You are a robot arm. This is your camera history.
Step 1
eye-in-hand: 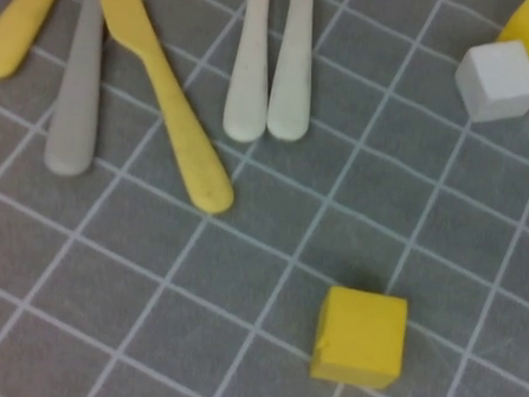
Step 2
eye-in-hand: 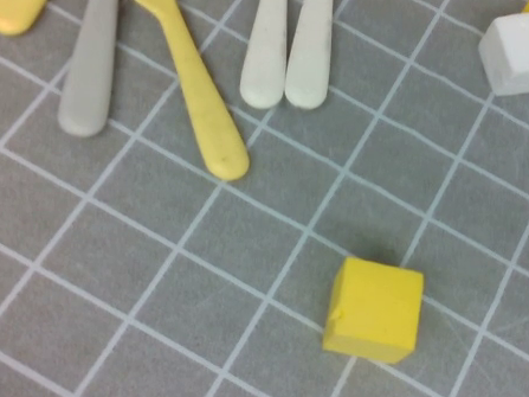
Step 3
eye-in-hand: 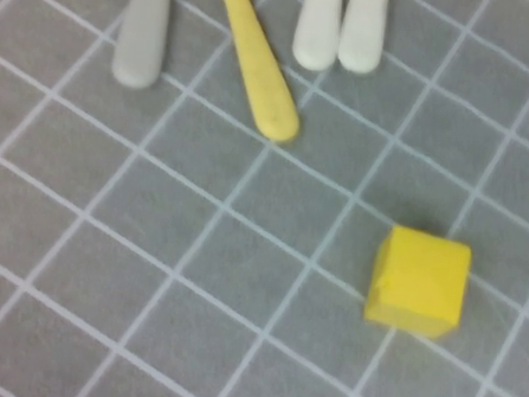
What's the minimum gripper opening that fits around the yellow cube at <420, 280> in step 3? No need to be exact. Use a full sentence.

The real-world width of the yellow cube at <420, 280> in step 3 is close to 4 centimeters.

